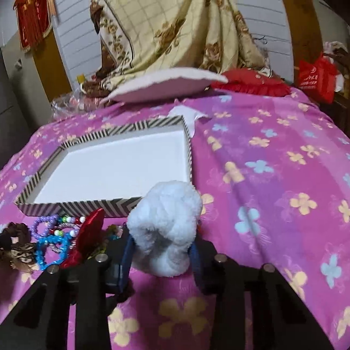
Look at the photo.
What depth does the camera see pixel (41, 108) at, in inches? I'd say 46.4in.
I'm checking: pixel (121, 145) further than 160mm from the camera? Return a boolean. True
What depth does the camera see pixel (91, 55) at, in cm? It's roughly 89.6cm from the lens.
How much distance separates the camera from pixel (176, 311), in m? The camera is 0.109m from pixel (176, 311).
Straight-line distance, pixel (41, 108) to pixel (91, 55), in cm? 81.8cm
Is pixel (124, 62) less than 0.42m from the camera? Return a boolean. False
